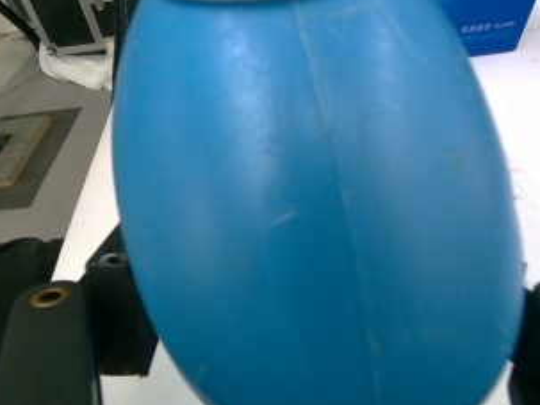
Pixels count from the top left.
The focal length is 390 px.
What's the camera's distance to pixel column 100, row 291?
79 mm.
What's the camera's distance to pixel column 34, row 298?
73 mm.
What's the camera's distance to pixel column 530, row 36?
389 mm.
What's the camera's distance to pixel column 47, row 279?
366 mm.
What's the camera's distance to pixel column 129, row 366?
82 mm.
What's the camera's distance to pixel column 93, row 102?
1675 mm.
